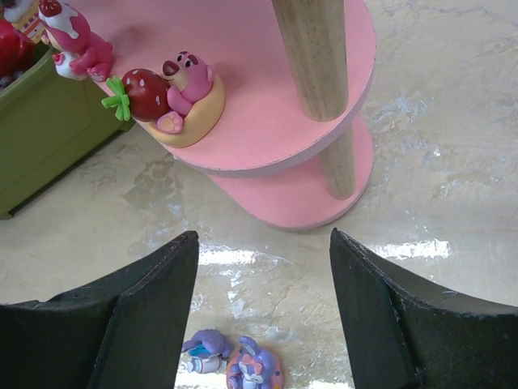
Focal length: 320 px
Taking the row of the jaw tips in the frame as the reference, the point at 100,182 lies above it.
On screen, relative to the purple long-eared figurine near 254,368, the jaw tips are higher.
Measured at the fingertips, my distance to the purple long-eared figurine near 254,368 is 8 inches.
